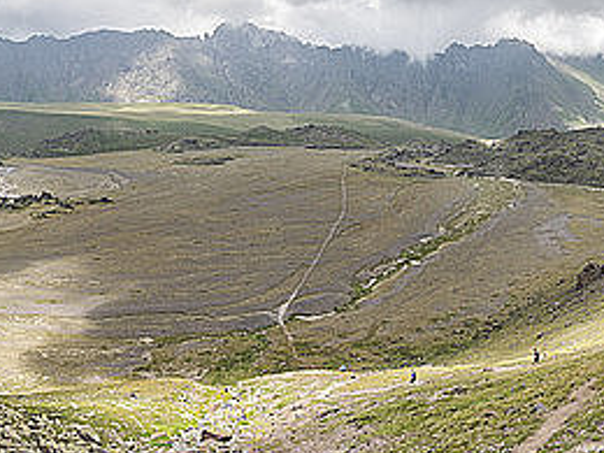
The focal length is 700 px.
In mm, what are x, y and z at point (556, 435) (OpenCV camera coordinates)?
(13010, 10788, 35166)

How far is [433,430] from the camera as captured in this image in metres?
43.2

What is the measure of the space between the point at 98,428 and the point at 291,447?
1620 centimetres

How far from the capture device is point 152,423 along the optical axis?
2380 inches

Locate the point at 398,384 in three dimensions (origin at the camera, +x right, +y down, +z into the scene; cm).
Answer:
(919, 1525, 6587)

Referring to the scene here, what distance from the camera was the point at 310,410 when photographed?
200 feet

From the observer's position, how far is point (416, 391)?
5701 cm

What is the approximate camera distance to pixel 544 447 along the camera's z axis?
1345 inches

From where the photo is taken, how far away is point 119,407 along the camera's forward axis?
67.0m

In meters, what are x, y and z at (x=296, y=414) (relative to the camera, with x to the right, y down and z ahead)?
(-0.52, 16.76, 60.61)

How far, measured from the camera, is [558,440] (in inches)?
1356

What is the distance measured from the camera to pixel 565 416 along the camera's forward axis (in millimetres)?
37625

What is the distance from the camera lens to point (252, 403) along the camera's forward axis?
70.3m
